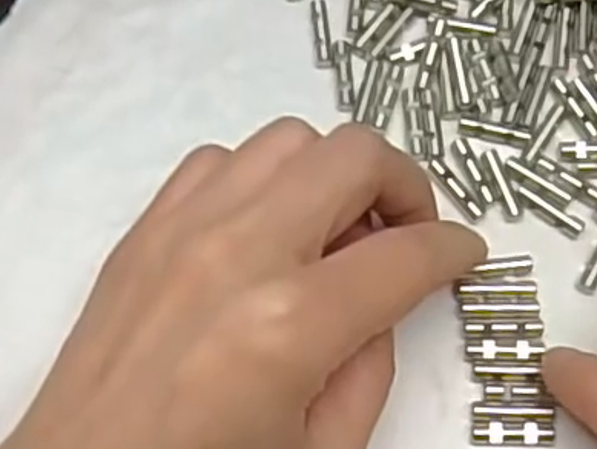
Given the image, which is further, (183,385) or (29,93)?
(29,93)

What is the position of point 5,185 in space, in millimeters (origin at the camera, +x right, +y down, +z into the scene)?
(-77, -11, 241)

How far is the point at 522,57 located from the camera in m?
0.24

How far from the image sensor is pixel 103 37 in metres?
0.26

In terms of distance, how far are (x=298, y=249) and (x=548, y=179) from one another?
0.09m

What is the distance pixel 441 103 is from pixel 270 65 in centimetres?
5.0

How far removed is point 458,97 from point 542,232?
1.72 inches

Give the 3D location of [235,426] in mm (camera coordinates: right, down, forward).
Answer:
(-11, 36, 162)

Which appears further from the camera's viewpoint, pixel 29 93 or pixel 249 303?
pixel 29 93

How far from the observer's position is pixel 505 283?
0.22 metres

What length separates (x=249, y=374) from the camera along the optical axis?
6.33 inches

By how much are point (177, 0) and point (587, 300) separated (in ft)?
0.47

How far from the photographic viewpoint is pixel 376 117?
239mm

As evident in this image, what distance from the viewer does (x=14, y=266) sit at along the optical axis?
235 mm

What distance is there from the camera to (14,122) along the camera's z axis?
247mm

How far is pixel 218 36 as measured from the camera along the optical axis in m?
0.25

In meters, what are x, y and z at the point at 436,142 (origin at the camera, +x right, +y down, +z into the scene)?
(0.038, -0.022, 0.235)

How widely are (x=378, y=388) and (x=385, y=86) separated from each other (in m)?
0.09

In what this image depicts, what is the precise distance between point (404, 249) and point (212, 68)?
96 millimetres

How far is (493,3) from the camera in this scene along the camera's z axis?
0.809ft
